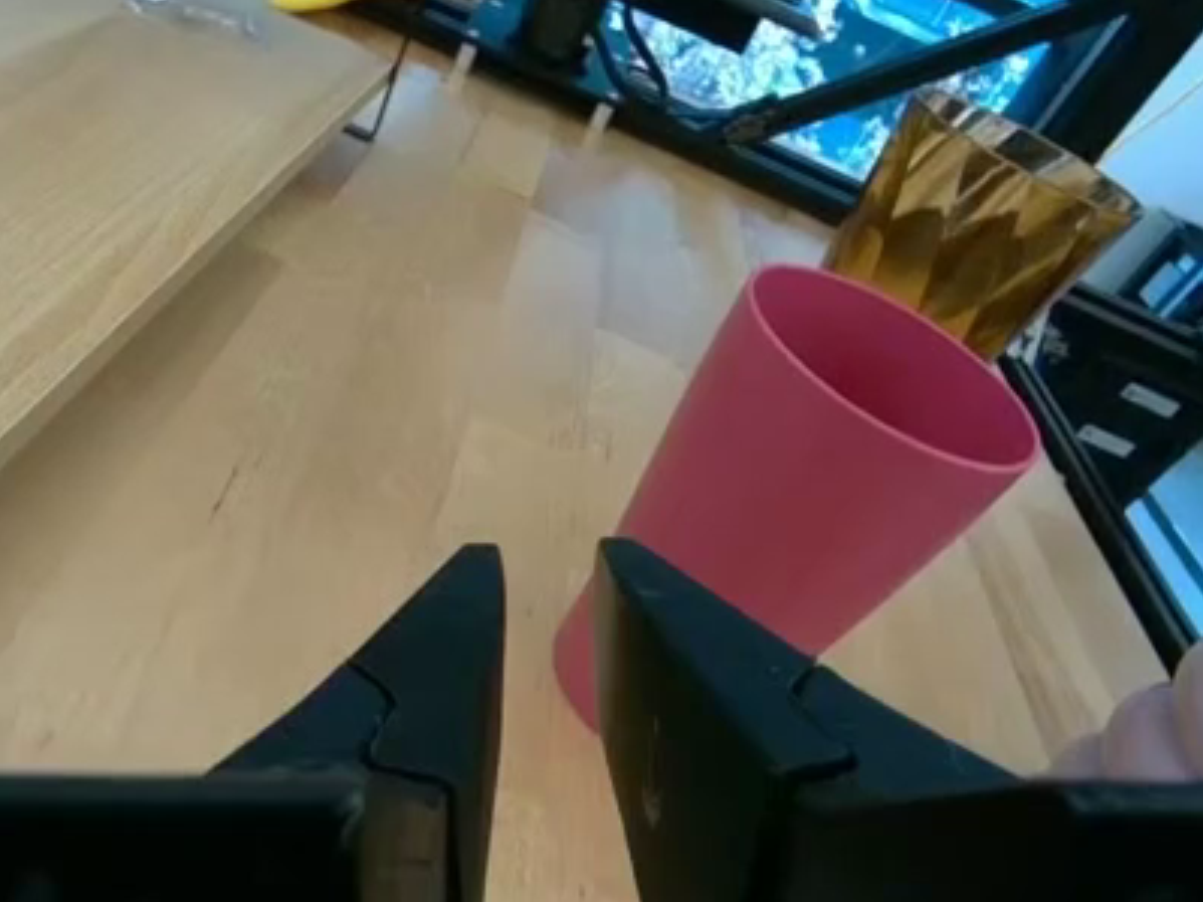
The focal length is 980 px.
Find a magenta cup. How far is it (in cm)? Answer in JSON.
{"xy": [848, 438], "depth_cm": 20.4}
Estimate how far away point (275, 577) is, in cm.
29.1
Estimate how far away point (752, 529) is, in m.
0.228
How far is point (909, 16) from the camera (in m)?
0.800
